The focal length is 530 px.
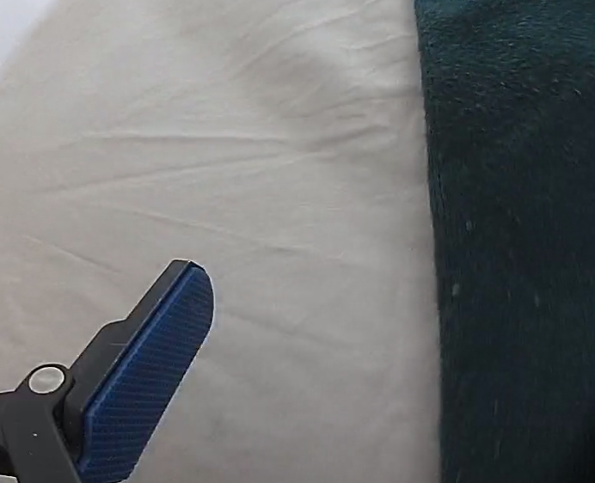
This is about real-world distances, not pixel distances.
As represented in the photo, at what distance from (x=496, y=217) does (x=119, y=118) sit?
0.197m

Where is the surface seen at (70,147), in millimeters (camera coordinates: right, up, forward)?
(-121, 42, 261)

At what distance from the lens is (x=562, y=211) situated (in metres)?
0.144

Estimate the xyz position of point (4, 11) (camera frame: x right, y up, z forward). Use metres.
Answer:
(-0.967, 0.632, 1.399)

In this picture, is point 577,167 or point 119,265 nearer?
point 577,167

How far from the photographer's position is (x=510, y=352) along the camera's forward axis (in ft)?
0.421

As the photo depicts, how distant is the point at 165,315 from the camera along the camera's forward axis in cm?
10.4

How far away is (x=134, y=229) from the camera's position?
0.212m

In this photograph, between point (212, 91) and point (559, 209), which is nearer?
point (559, 209)

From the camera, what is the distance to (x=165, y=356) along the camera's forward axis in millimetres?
103

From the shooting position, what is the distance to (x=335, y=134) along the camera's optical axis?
0.206 m

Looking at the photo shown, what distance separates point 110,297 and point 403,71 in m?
0.149

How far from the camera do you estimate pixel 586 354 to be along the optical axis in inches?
4.73

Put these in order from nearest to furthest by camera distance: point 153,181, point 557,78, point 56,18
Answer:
point 557,78, point 153,181, point 56,18

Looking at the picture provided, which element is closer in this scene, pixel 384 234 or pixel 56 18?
pixel 384 234

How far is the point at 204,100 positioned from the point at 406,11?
0.107 m

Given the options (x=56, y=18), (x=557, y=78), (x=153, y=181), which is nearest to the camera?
(x=557, y=78)

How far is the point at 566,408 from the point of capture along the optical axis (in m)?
0.115

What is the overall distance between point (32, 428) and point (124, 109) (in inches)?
8.81

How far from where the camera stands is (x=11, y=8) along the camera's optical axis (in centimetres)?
142.8

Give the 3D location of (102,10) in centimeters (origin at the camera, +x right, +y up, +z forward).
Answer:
(-15.7, 16.3, 36.4)

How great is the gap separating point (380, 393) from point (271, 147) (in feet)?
0.363
